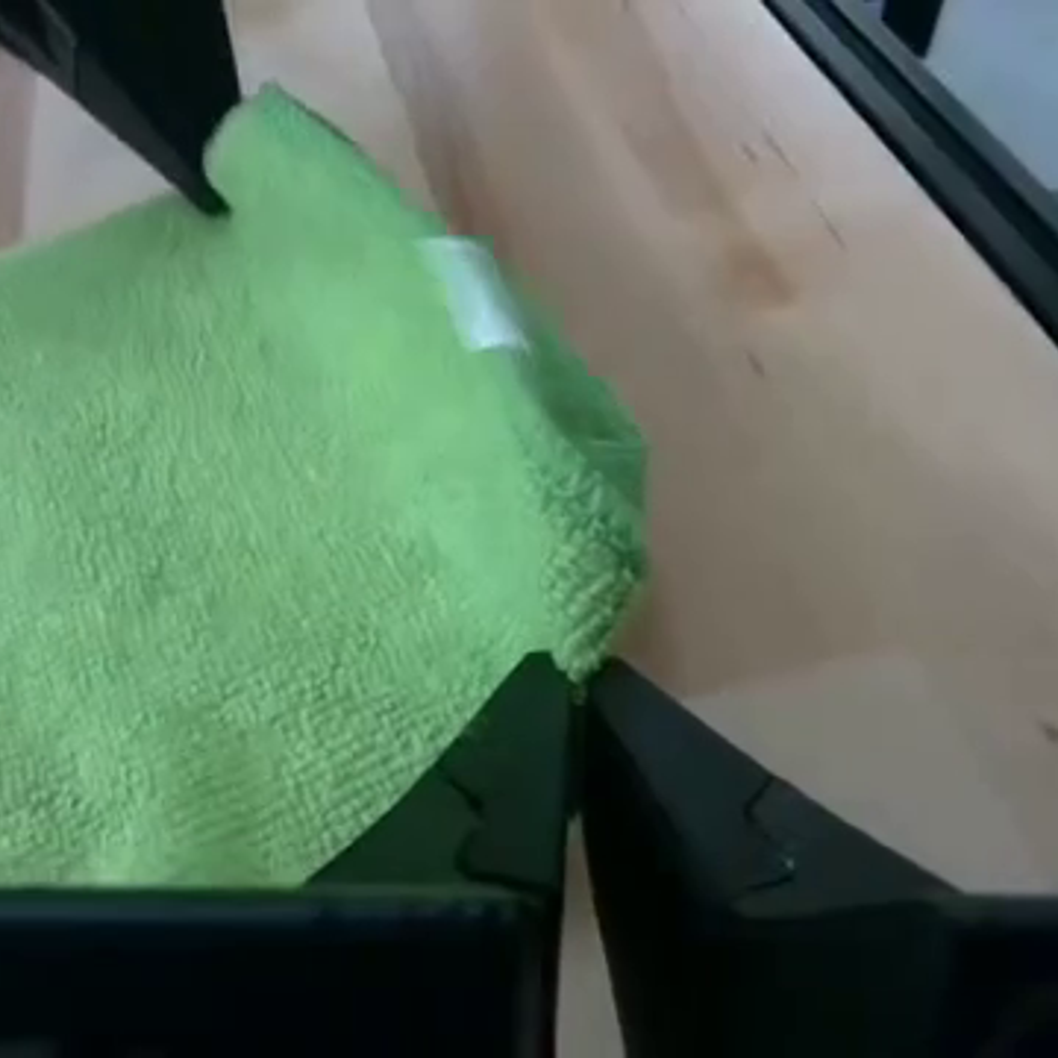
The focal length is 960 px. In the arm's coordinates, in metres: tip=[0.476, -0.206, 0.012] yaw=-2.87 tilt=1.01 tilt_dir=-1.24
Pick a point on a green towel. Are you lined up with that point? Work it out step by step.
Green towel: at (66, 562)
Where the gripper would land if it went straight down: (593, 783)
Error right in the image ≈ -0.081 m
Error up in the image ≈ 0.037 m
Image right, in the arm's axes = (cos(yaw), sin(yaw)) = (cos(-2.87), sin(-2.87)) = (-0.963, -0.268)
Image up, in the arm's axes = (-sin(yaw), cos(yaw)) = (0.268, -0.963)
Move = error right · image right + error up · image up = -0.081 · (-0.963, -0.268) + 0.037 · (0.268, -0.963) = (0.088, -0.014) m
Goal = tip + move = (0.476, -0.206) + (0.088, -0.014) = (0.564, -0.220) m
Distance to move = √(0.088² + (-0.014)²) = 0.089 m
Lined up (within 0.02 m)? 0.089 ≥ 0.02, so no
